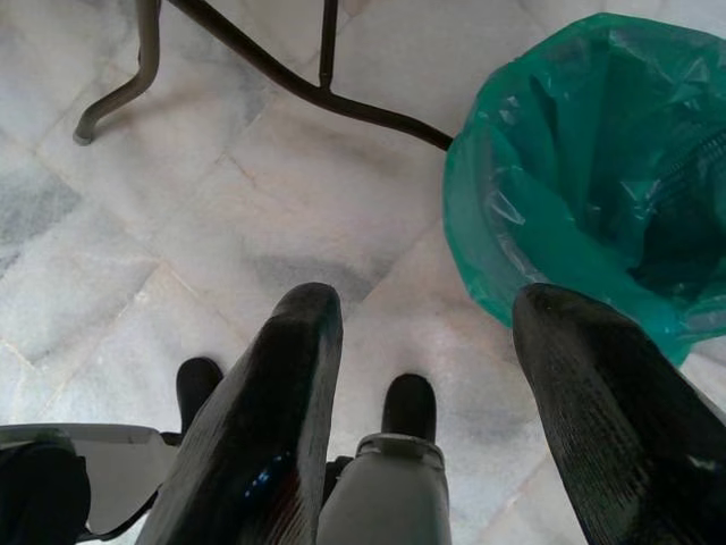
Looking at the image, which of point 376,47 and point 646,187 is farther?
point 376,47

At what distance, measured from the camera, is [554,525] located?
590mm

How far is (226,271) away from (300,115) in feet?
0.881

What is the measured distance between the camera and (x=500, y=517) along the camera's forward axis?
599 mm

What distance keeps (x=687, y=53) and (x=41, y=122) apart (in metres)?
0.912

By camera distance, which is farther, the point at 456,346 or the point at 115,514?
the point at 456,346

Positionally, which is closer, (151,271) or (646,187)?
(646,187)

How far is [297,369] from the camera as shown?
63 millimetres

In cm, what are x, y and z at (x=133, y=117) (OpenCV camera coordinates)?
(-37.9, -25.0, 75.0)

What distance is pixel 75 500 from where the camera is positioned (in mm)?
316

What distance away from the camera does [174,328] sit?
67.9cm

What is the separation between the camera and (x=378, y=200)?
68.1 cm

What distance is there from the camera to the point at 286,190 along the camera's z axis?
698 mm

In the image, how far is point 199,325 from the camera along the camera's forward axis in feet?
2.217

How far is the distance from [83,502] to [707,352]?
0.716 m

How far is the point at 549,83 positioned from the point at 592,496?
40.3 cm

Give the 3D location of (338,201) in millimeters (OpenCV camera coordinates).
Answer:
(-37, -101, 687)

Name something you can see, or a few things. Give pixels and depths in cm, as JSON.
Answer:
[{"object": "green bag", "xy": [590, 170], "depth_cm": 46.0}]
